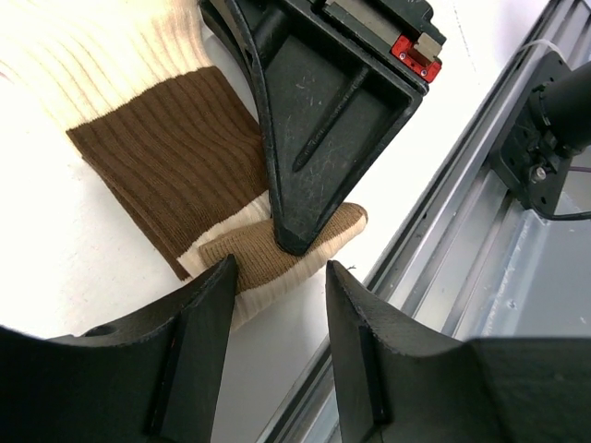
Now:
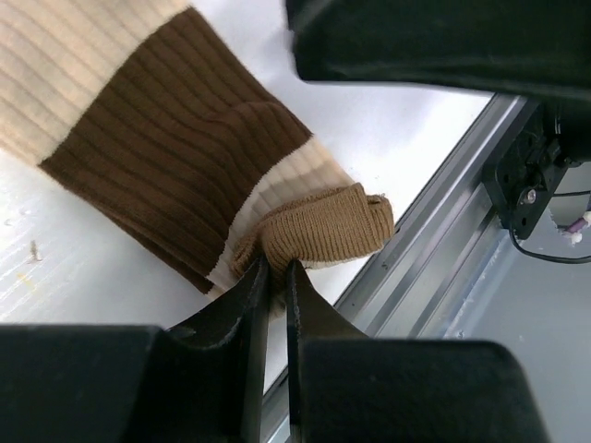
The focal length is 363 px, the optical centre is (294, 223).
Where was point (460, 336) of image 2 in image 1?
[511, 305]
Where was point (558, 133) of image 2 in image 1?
[548, 124]
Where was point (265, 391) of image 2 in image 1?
on the gripper
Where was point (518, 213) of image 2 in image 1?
[535, 192]
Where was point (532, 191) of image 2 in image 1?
[540, 169]
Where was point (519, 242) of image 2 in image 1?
[545, 220]
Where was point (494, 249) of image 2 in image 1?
[522, 226]
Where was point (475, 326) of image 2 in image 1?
[526, 297]
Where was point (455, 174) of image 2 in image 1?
[463, 162]
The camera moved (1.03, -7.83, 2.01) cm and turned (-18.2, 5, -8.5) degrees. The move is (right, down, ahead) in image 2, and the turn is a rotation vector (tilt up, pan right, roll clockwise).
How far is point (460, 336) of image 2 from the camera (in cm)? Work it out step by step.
In image 1: (511, 305)
Lens distortion: small
Corrected for the turn = (511, 305) rotated by (18.2, -5, 8.5) degrees = (459, 214)
Parallax in y = 214 - 336 = -122 px
Pixels from centre = 214 - 223 = -9 px
Depth = (focal length × move down - pixels from centre × move ahead) / parallax = (363 × (-7.83) - (-9) × 2.01) / (-122) = (-2842.29 - (-18.09)) / (-122) = -2824.2 / (-122) = 23.1 cm
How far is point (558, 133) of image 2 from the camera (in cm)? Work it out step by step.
In image 1: (548, 124)
Lens distortion: small
Corrected for the turn = (548, 124) rotated by (18.2, -5, 8.5) degrees = (553, 37)
Parallax in y = 37 - 133 = -96 px
Pixels from centre = 37 - 223 = -186 px
Depth = (focal length × move down - pixels from centre × move ahead) / parallax = (363 × (-7.83) - (-186) × 2.01) / (-96) = (-2842.29 - (-373.86)) / (-96) = -2468.43 / (-96) = 25.7 cm
